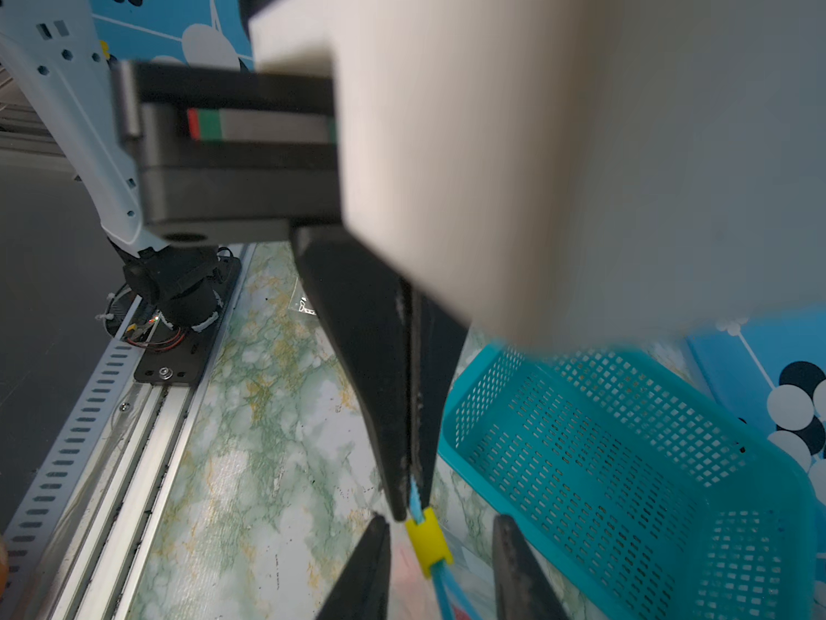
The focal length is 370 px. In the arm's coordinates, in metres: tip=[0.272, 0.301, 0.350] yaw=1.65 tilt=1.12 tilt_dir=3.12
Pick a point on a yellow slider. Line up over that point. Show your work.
Yellow slider: at (426, 541)
Where the gripper would land: (423, 543)
Offset right in the image: about 0.000 m
Offset up in the image: about 0.000 m
Image right, in the arm's axes = (cos(yaw), sin(yaw)) = (cos(1.65), sin(1.65)) = (-0.079, 0.997)
Image up, in the arm's axes = (-sin(yaw), cos(yaw)) = (-0.997, -0.079)
Move = offset right * image right + offset up * image up = 0.000 * (-0.079, 0.997) + 0.000 * (-0.997, -0.079) = (0.000, 0.000) m
New position = tip + move = (0.272, 0.301) + (0.000, 0.000) = (0.272, 0.301) m
Distance to move = sqrt(0.000^2 + 0.000^2) = 0.000 m
Lined up before the move (within 0.02 m)? 0.000 < 0.02, so yes
